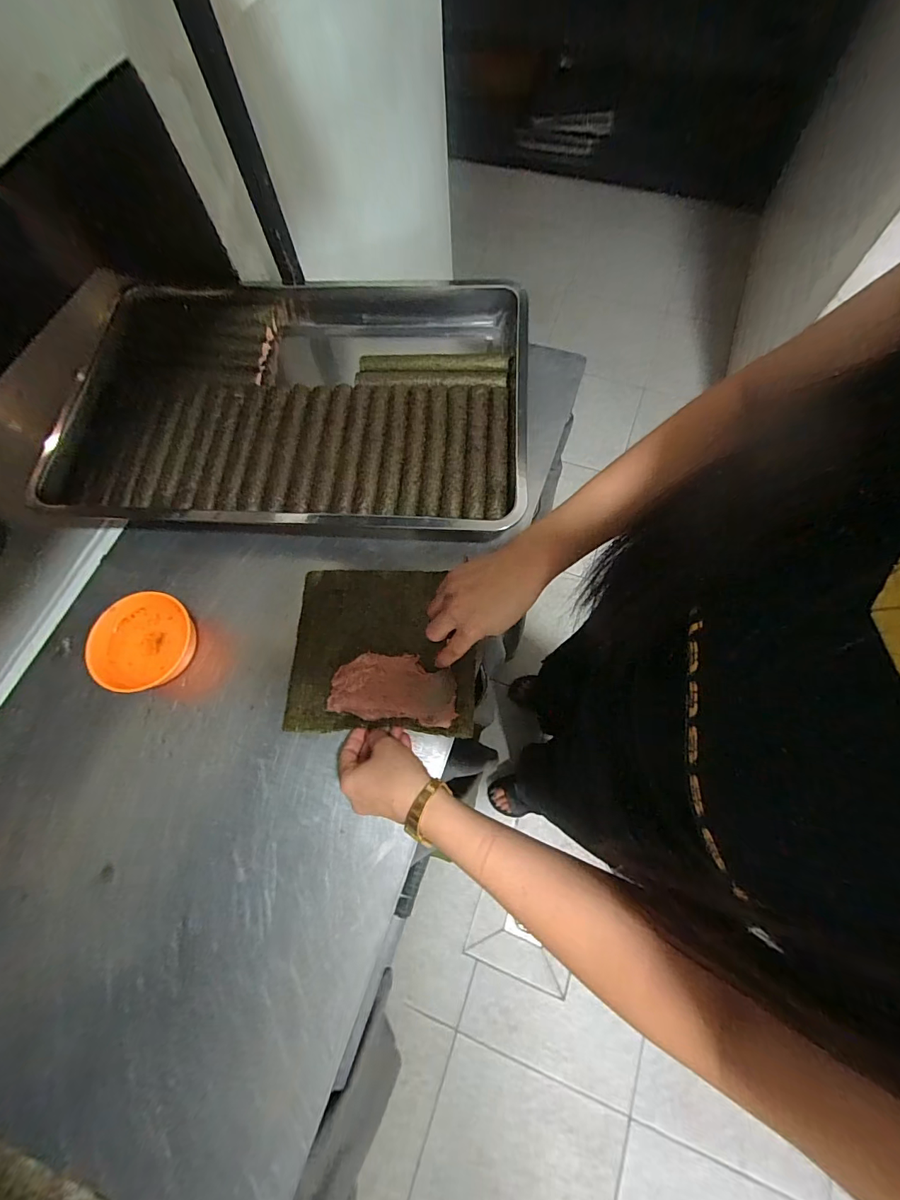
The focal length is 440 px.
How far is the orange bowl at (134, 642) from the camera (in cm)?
48.5
